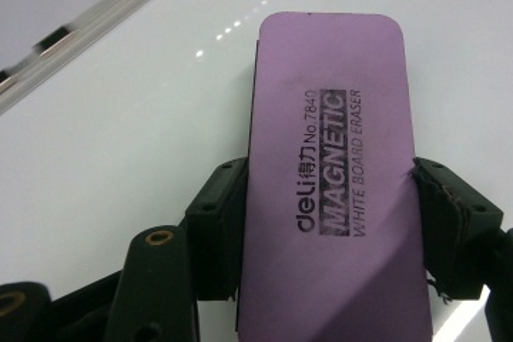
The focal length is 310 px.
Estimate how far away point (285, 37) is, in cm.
9.5
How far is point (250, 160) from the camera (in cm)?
8.5
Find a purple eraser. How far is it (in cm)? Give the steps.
Pixel: (334, 287)
Opposite edges: (250, 177), (411, 177)
Size in pixels = 411 - 250 = 161 px
Physical size ≈ 4.3 cm
Distance = focal length * physical size / size in pixels = 310 * 4.3 / 161 = 8.3 cm
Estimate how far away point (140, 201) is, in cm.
12.7
